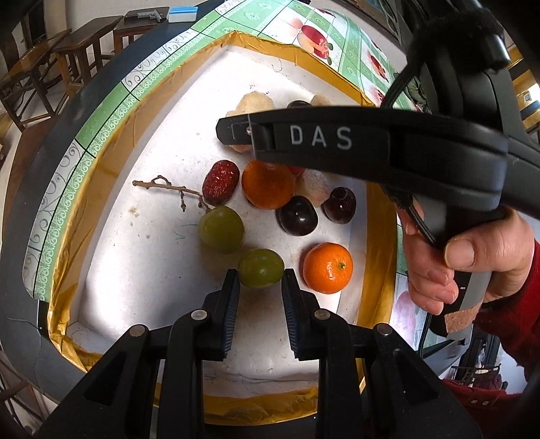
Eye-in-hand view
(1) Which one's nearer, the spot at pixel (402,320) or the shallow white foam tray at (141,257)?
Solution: Pretty sure it's the shallow white foam tray at (141,257).
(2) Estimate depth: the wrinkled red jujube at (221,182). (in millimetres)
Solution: It's about 123 millimetres away.
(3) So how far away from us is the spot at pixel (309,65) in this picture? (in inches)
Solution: The camera is 7.0 inches from the spot at pixel (309,65).
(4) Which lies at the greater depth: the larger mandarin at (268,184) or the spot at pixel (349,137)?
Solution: It's the larger mandarin at (268,184).
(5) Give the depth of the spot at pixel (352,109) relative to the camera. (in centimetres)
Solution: The camera is 3.9 centimetres from the spot at pixel (352,109).
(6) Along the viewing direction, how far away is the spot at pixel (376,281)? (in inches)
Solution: Around 5.1 inches.
